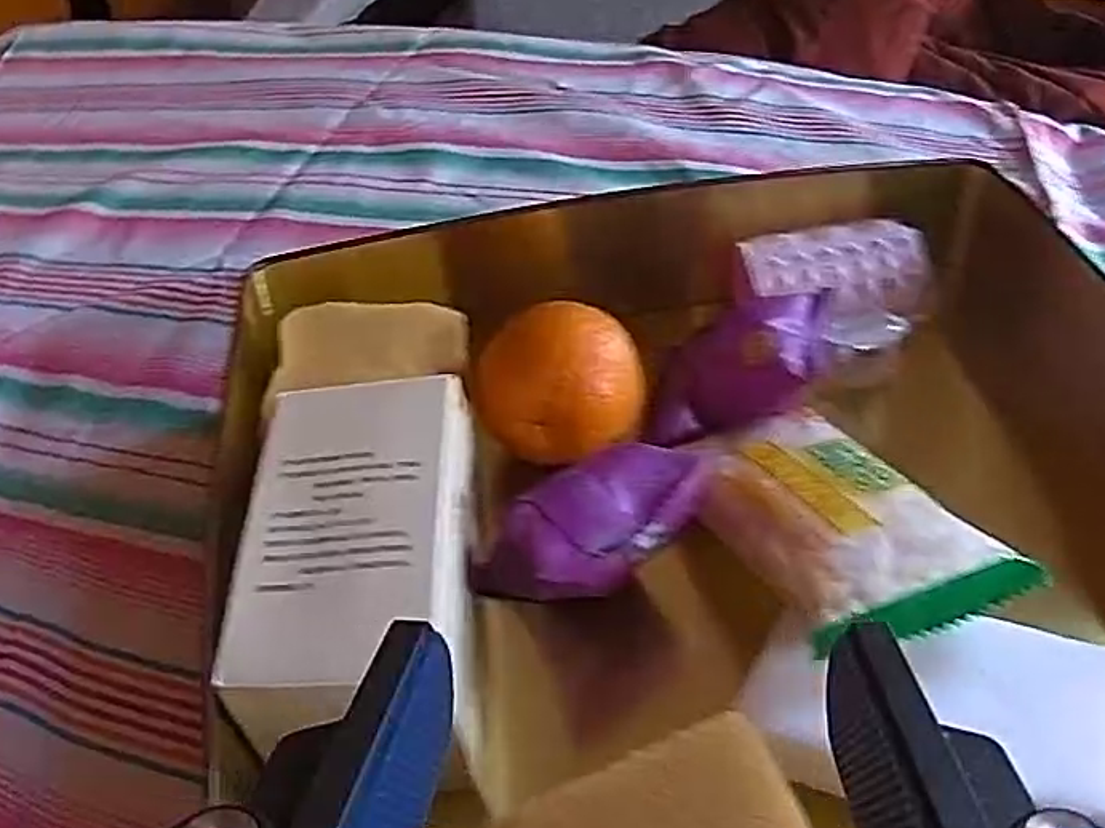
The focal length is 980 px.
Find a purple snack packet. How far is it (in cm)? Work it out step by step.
Pixel: (582, 525)
Edge pixels: (559, 470), (630, 577)
Size in pixels = √((630 − 559)² + (577 − 470)²) = 128 px
Real size ≈ 3.2 cm
Depth = focal length × real size ÷ size in pixels = 980 × 3.2 ÷ 128 = 24.5 cm
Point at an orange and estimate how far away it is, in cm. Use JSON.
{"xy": [557, 381], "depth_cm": 28.4}
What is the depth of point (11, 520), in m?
0.28
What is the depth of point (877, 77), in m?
0.60
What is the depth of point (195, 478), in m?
0.30
